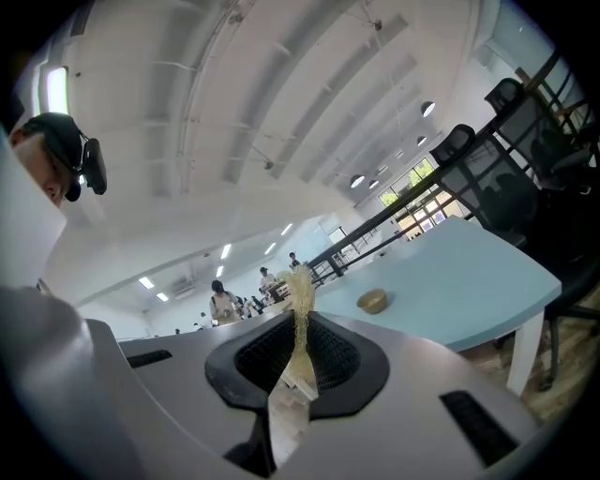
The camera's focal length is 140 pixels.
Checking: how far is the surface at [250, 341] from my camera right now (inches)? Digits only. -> 2.5
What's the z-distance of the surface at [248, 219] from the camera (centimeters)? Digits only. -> 302.3
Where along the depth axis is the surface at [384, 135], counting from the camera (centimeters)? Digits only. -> 433.2
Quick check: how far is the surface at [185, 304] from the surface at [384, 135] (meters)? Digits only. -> 10.241
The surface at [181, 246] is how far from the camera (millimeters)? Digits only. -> 1897
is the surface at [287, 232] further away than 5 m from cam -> Yes.
